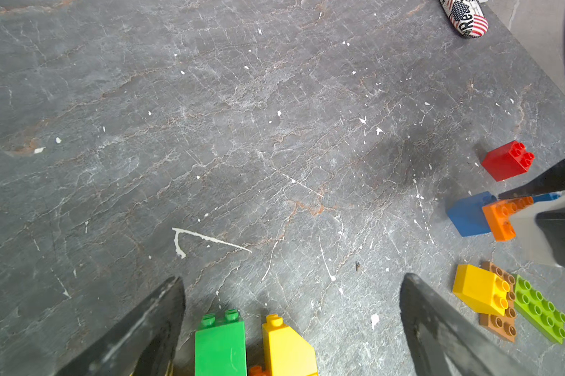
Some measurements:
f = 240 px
The separation between the fingertips and the red cube at (506, 162) measures 36.0 centimetres.
In the wrist camera view, aligning the jaws with the green brick at (537, 309) takes a move of 26.7 centimetres to the right and 16.8 centimetres down.
The left/right displacement of the blue block at (465, 214) relative to the tool tip is 19.5 centimetres to the right.
For the fingertips to be even with the blue block at (465, 214), the arm must advance 14.9 centimetres.
In the pointing direction, the distance still to close between the jaws and the green brick at (537, 309) is 9.9 centimetres.
